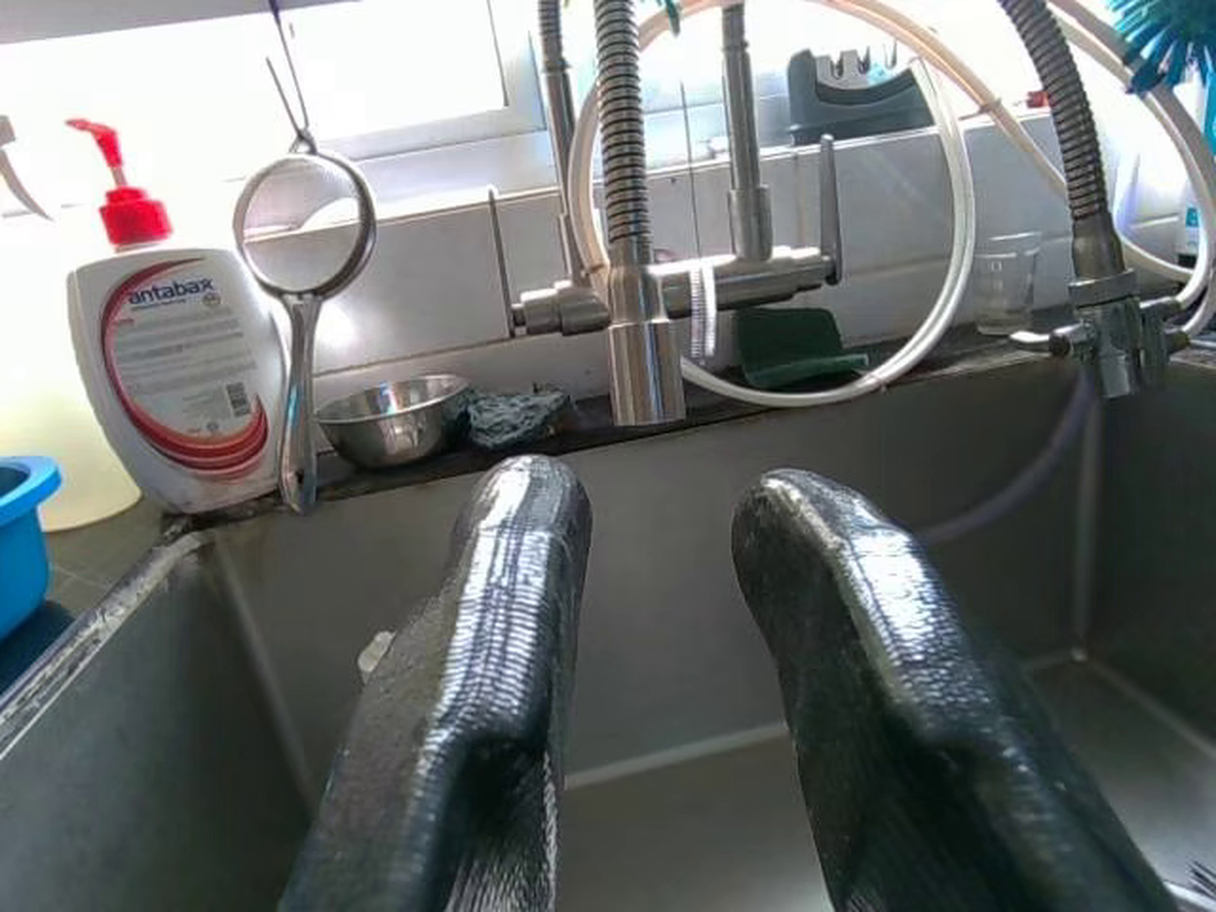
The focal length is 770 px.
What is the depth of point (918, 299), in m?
0.49
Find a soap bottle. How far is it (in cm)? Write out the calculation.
Position in the image: (175, 337)
Edge pixels: (136, 186), (219, 506)
Size in pixels = √((219 − 136)² + (506 − 186)²) = 331 px
Physical size ≈ 16.6 cm
Distance from the camera = focal length × physical size / size in pixels = 770 × 16.6 / 331 = 38.6 cm
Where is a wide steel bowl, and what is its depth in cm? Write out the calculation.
Position in the image: (386, 426)
Edge pixels: (330, 439), (455, 408)
Size in pixels = √((455 − 330)² + (439 − 408)²) = 129 px
Physical size ≈ 6.9 cm
Distance from the camera = focal length × physical size / size in pixels = 770 × 6.9 / 129 = 41.2 cm
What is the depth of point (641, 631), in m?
0.47
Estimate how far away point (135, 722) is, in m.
0.30
